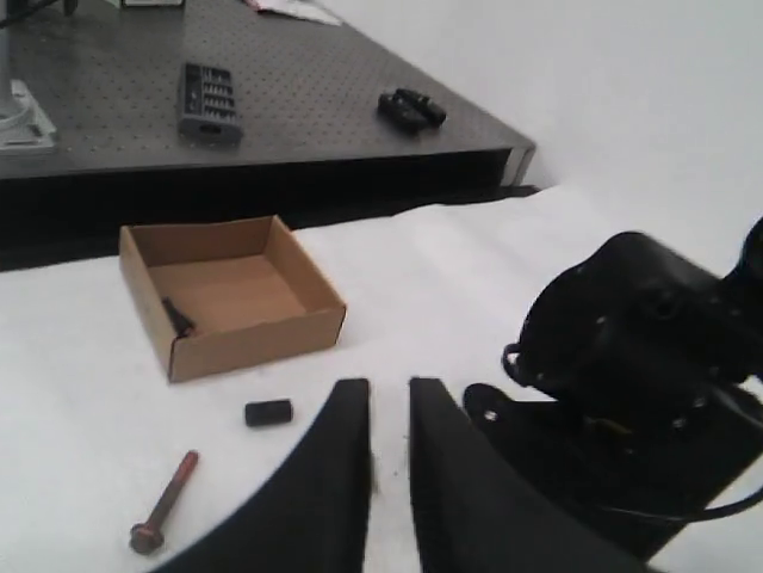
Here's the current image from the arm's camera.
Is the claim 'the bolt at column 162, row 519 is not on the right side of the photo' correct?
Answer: yes
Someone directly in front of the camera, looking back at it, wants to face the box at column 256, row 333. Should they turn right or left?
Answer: right
